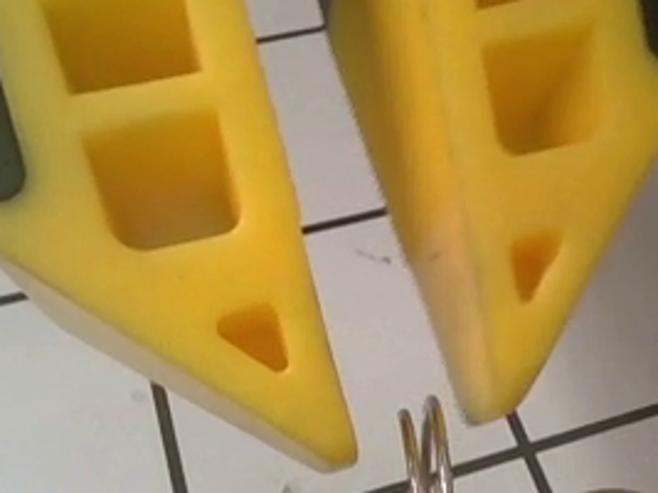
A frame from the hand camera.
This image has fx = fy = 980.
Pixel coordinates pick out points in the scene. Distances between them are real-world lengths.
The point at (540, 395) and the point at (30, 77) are 9.6 in apart.
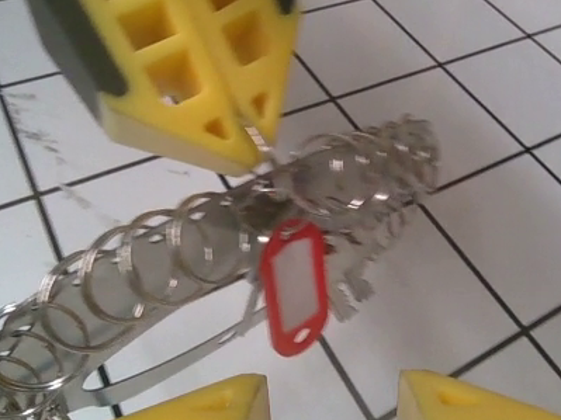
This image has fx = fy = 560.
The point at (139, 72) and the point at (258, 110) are 1.1 in apart.
